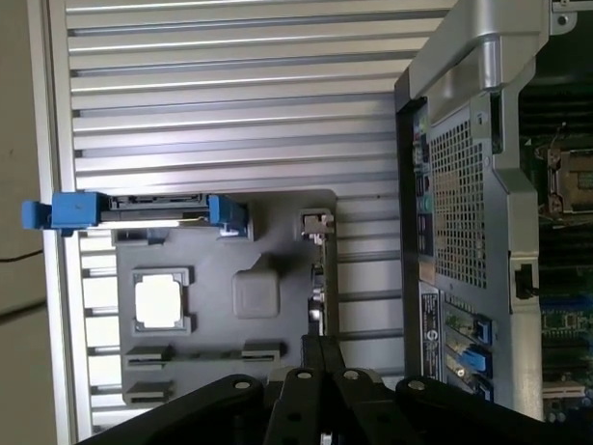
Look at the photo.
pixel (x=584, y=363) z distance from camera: 14 inches
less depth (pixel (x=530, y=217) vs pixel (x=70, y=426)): Pixel (x=530, y=217)
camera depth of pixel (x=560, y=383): 14 inches
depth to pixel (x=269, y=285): 9 inches
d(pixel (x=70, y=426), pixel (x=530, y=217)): 18 inches
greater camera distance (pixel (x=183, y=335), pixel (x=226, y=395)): Pixel (x=183, y=335)
